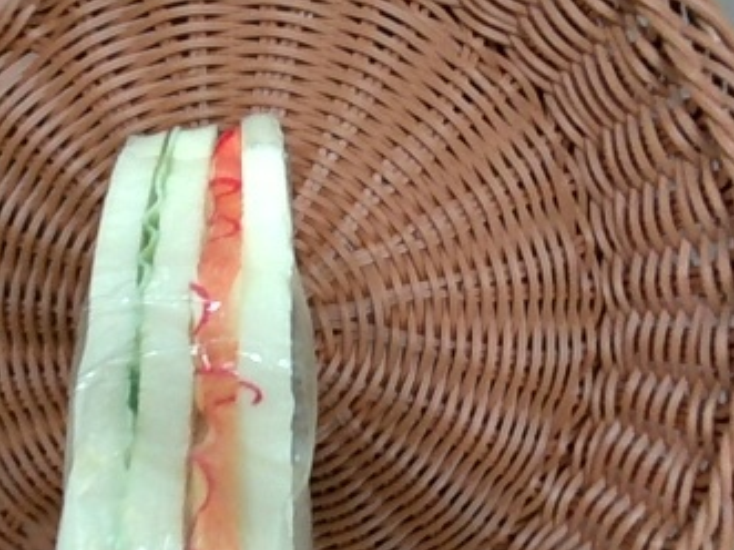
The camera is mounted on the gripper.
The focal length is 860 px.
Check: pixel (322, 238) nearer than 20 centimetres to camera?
no
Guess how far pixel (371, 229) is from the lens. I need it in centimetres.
26.5 centimetres or so.
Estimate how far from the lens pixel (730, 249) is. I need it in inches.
Roughly 9.2 inches from the viewpoint.
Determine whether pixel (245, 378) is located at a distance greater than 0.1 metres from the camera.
yes
